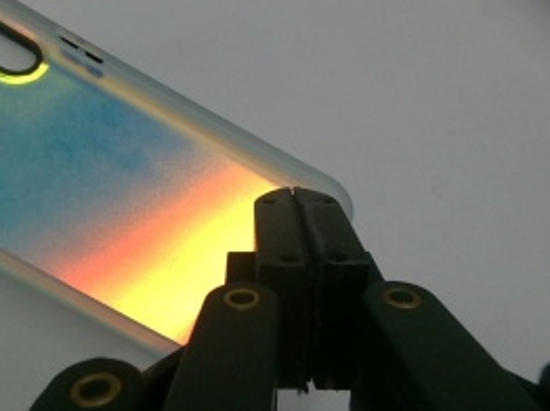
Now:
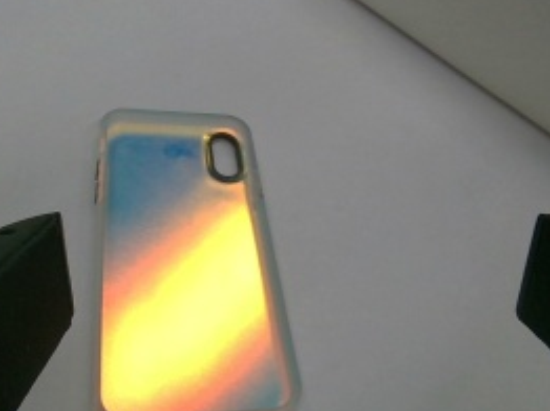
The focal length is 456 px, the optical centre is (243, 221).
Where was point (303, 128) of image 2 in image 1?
[401, 80]
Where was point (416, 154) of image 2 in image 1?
[544, 135]
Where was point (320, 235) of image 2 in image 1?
[410, 230]
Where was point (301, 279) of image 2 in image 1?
hidden
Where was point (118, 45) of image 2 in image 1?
out of view
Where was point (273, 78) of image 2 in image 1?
[369, 8]
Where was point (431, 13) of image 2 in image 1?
out of view
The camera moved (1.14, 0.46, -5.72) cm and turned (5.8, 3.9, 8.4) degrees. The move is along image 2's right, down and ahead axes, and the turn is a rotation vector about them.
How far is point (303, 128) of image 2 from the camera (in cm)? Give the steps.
Same point in image 1: (401, 80)
Lens distortion: small
Corrected for the turn = (401, 80) rotated by (-5.8, -3.9, -8.4) degrees = (345, 113)
Disparity in x = 345 − 303 = 42 px
Pixels from centre = 345 − 243 = 102 px
Depth = (focal length × move right − pixels from centre × move ahead) / disparity = (456 × 1.14 − 102 × (-5.72)) / 42 = (519.84 − (-583.44)) / 42 = 1103.28 / 42 = 26.3 cm
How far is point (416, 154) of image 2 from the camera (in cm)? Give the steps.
Same point in image 1: (544, 135)
Lens distortion: small
Corrected for the turn = (544, 135) rotated by (-5.8, -3.9, -8.4) degrees = (485, 146)
Disparity in x = 485 − 416 = 69 px
Pixels from centre = 485 − 243 = 242 px
Depth = (focal length × move right − pixels from centre × move ahead) / disparity = (456 × 1.14 − 242 × (-5.72)) / 69 = (519.84 − (-1384.24)) / 69 = 1904.08 / 69 = 27.6 cm
